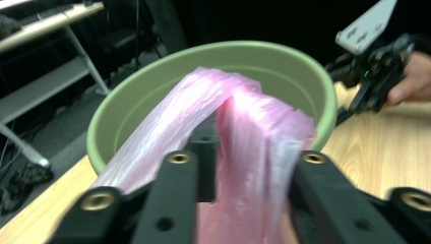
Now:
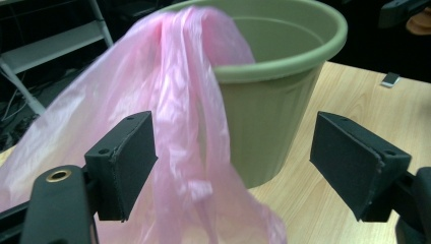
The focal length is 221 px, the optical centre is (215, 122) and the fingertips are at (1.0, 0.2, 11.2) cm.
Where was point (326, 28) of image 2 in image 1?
[315, 88]
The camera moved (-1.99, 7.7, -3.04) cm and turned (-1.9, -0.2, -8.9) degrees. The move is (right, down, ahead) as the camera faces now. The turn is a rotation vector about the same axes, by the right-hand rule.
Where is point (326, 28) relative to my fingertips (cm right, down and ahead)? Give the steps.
Match in image 1: (315, 88)
Lens distortion: small
Corrected for the turn = (315, 88) rotated by (1.9, 0.2, 8.9) degrees = (321, 97)
Shift in y = 97 − 28 = 69 px
Pixels from centre = 97 − 122 = -25 px
Depth = (focal length × move down − pixels from centre × move ahead) ÷ shift = (221 × 7.7 − (-25) × (-3.04)) ÷ 69 = (1701.7 − 76) ÷ 69 = 1625.7 ÷ 69 = 23.6 cm
Right of the camera = (x − centre x) × depth ÷ focal length = (326 − 215) × 23.6 ÷ 221 = 11.9 cm
Down from the camera = (y − centre y) × depth ÷ focal length = (28 − 122) × 23.6 ÷ 221 = -10.0 cm
Offset = (right, down, depth) − fingertips = (11.9, -10.0, 23.6) − (1.0, 0.2, 11.2) = (10.9, -10.2, 12.4) cm
Would closing now pinch that exact spot? no
